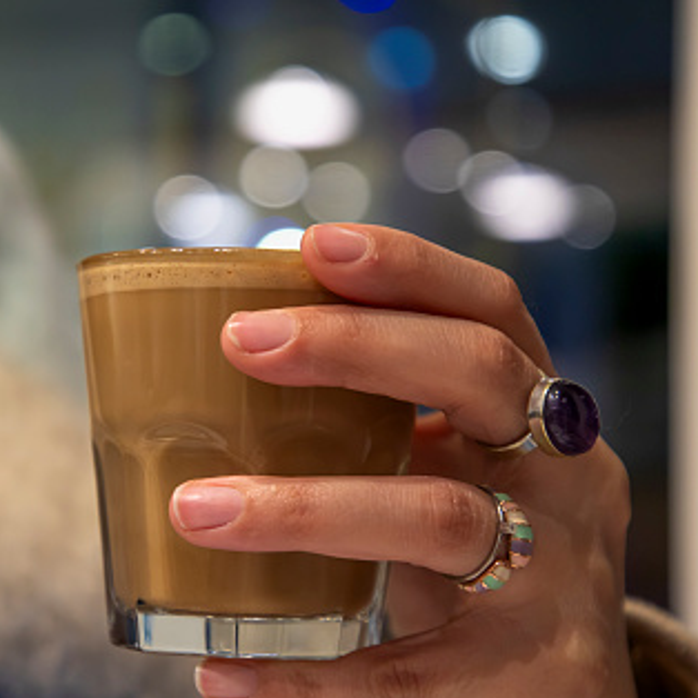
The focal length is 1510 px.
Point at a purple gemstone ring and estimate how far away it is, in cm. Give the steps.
Position in the image: (556, 421)
Edges: (501, 454), (594, 399)
Span in pixels = sqrt((594 - 501)^2 + (454 - 399)^2) = 108 px
True span: about 2.3 cm
Distance from the camera = focal length * true span / span in pixels = 1510 * 2.3 / 108 = 32.2 cm
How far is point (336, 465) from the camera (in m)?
0.326
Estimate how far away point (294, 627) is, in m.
0.326
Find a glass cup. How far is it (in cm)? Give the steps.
Position in the image: (221, 436)
Edges: (163, 250), (270, 654)
Span in pixels = sqrt((270 - 163)^2 + (654 - 250)^2) = 418 px
True span: about 9.0 cm
Distance from the camera = focal length * true span / span in pixels = 1510 * 9.0 / 418 = 32.5 cm
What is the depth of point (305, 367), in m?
0.308
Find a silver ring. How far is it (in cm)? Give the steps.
Position in the image: (503, 547)
Edges: (483, 592), (519, 505)
Span in pixels = sqrt((519 - 483)^2 + (592 - 505)^2) = 94 px
True span: about 2.0 cm
Distance from the camera = focal length * true span / span in pixels = 1510 * 2.0 / 94 = 32.1 cm
